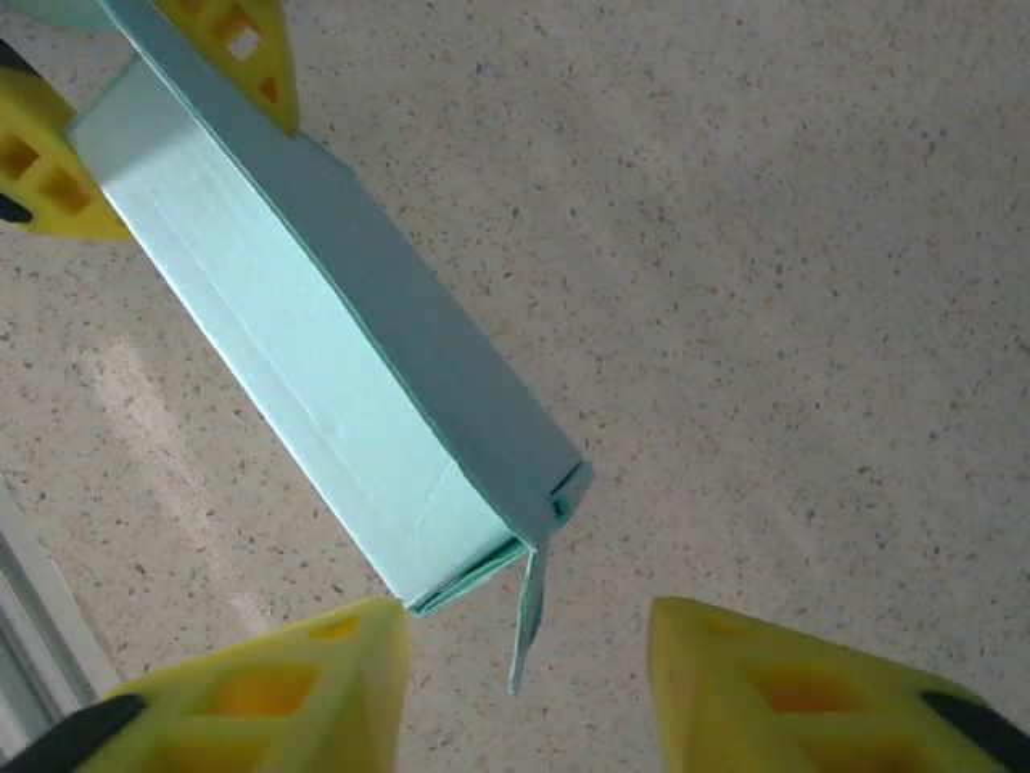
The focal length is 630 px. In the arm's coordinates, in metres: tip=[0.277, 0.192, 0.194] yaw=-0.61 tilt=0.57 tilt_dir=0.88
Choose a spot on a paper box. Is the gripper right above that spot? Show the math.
Paper box: at (277, 245)
Spot straight below the gripper: (515, 573)
Error right in the image ≈ -0.055 m
Error up in the image ≈ 0.075 m
Image right, in the arm's axes = (cos(yaw), sin(yaw)) = (cos(-0.61), sin(-0.61)) = (0.820, -0.573)
Image up, in the arm's axes = (-sin(yaw), cos(yaw)) = (0.573, 0.820)
Move = error right * image right + error up * image up = -0.055 * (0.820, -0.573) + 0.075 * (0.573, 0.820) = (-0.002, 0.093) m
New position = tip + move = (0.277, 0.192) + (-0.002, 0.093) = (0.275, 0.285) m
Length of the move = sqrt((-0.002)^2 + 0.093^2) = 0.093 m
Lined up (within 0.02 m)? 0.093 >= 0.02, so no
